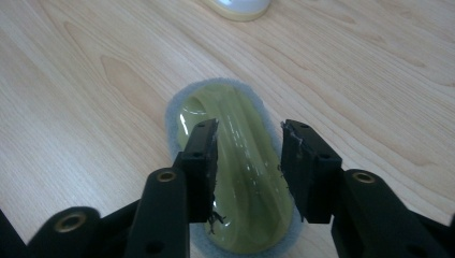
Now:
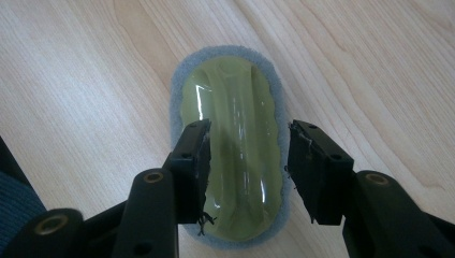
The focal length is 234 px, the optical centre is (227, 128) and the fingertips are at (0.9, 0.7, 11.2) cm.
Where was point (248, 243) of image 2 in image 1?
out of view
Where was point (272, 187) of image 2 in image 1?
[279, 193]
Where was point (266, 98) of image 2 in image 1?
[253, 113]
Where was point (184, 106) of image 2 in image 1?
[180, 135]
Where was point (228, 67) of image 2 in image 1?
[215, 89]
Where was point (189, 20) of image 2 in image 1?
[171, 70]
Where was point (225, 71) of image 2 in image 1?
[214, 92]
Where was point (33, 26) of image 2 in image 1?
[33, 100]
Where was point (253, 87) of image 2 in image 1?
[241, 104]
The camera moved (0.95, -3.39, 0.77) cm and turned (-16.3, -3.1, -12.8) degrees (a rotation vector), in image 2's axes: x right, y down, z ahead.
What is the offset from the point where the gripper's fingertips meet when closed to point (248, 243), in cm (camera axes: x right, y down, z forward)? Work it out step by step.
Same point in image 1: out of view, so can't triangulate
Depth ≈ 14.8 cm
Right of the camera = (x − centre x) × depth ÷ focal length = (248 − 227) × 14.8 ÷ 234 = 1.3 cm
Down from the camera = (y − centre y) × depth ÷ focal length = (243 − 128) × 14.8 ÷ 234 = 7.3 cm
From the fingertips = (right, down, depth) − fingertips = (1.3, 7.3, 14.8) − (0.9, 0.7, 11.2) = (0.4, 6.6, 3.6) cm
Would closing now pinch that exact spot? no
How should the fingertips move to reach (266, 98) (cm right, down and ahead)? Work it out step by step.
Same point in image 1: (253, 113)
Lens distortion: small
Corrected for the turn = (253, 113) rotated by (16.3, 3.1, 12.8) degrees = (278, 51)
Disparity in y = 51 − 98 = -47 px
Pixels from centre = 51 − 128 = -77 px
Depth = (focal length × move down − pixels from centre × move ahead) ÷ disparity = (234 × (-3.39) − (-77) × 0.77) ÷ (-47) = (-793.26 − (-59.29)) ÷ (-47) = -733.97 ÷ (-47) = 15.6 cm
Right of the camera = (x − centre x) × depth ÷ focal length = (266 − 227) × 15.6 ÷ 234 = 2.6 cm
Down from the camera = (y − centre y) × depth ÷ focal length = (98 − 128) × 15.6 ÷ 234 = -2.0 cm
From the fingertips = (right, down, depth) − fingertips = (2.6, -2.0, 15.6) − (0.9, 0.7, 11.2) = (1.7, -2.7, 4.4) cm
Would closing now pinch that exact spot? no
